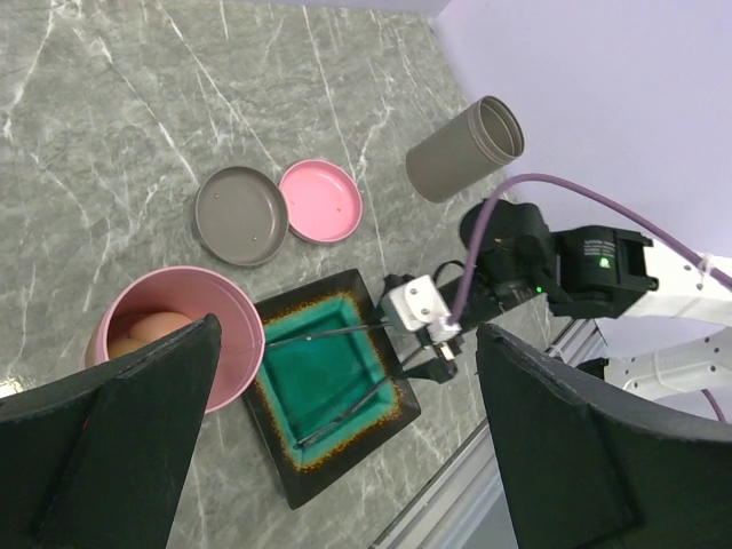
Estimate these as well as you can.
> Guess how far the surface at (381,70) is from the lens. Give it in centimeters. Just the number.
77.6
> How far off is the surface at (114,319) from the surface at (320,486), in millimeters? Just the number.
262
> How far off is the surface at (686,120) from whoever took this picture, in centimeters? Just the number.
73.5
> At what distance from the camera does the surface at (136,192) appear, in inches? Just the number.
18.3
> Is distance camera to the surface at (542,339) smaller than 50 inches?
Yep.
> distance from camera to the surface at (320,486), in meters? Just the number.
0.465
